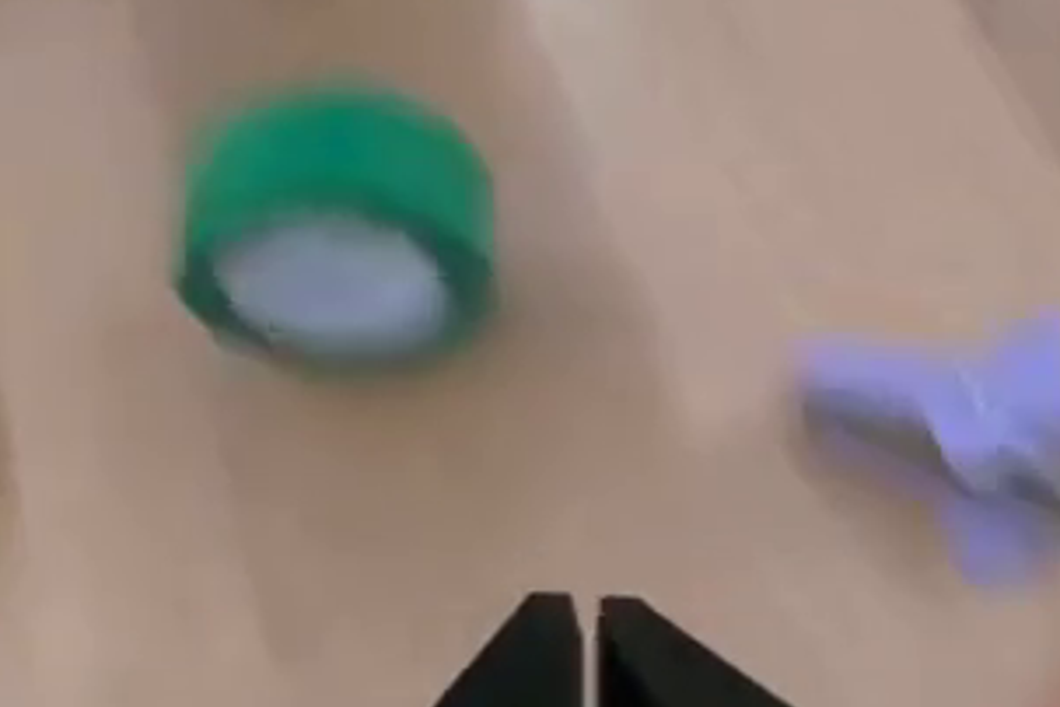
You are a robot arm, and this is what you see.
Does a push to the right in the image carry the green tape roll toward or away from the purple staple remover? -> toward
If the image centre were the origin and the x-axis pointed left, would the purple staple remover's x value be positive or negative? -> negative
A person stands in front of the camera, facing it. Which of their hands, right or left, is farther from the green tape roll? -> left
